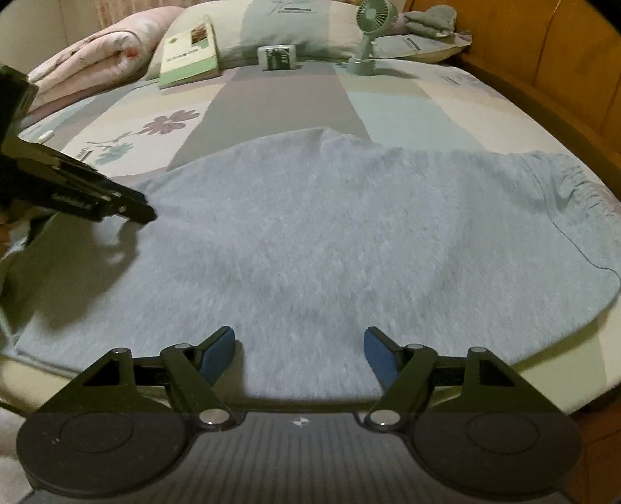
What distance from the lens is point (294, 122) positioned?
35.4cm

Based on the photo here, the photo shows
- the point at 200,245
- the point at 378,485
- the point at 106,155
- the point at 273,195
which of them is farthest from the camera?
the point at 106,155

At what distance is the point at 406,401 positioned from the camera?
6.1 cm

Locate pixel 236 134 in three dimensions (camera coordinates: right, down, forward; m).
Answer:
(-0.085, -0.171, 0.338)

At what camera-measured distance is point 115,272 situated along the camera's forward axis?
0.19 meters

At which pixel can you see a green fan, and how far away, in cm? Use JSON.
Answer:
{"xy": [369, 35], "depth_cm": 46.8}

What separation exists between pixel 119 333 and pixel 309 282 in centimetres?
13.2

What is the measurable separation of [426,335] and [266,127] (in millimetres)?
319

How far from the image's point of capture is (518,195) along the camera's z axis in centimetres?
20.9

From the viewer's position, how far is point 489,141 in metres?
0.33

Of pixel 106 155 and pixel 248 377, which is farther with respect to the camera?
pixel 106 155

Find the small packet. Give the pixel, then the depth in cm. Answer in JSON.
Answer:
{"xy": [278, 57], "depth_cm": 53.5}

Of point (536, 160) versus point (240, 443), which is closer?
point (240, 443)

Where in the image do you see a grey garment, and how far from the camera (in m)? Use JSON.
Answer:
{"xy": [330, 232], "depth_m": 0.208}

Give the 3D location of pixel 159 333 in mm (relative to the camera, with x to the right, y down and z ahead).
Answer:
(-90, 41, 164)

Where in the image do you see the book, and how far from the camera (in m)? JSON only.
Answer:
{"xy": [190, 50], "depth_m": 0.575}

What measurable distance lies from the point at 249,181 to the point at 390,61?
0.73 m

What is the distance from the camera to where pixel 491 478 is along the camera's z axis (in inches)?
1.23

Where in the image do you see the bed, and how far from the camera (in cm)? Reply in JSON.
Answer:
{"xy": [408, 113], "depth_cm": 37.9}

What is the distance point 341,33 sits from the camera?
56.2 centimetres

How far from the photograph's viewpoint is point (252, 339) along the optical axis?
159 mm

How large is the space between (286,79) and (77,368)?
58.8 cm
